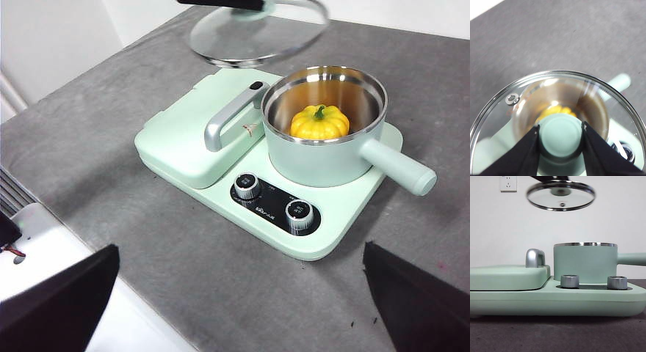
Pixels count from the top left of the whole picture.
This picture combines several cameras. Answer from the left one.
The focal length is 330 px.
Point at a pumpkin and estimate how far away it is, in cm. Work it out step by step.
Position in the image: (319, 123)
Edges: (291, 122), (349, 122)
Size in the image = 349 - 291 = 58 px
Real size: about 7.8 cm
Distance from the camera = focal length * real size / size in the image = 330 * 7.8 / 58 = 44.4 cm
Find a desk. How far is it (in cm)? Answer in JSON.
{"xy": [110, 131], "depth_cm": 70.4}
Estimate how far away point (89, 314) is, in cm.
10.3
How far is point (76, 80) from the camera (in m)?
0.883
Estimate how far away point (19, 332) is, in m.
0.075
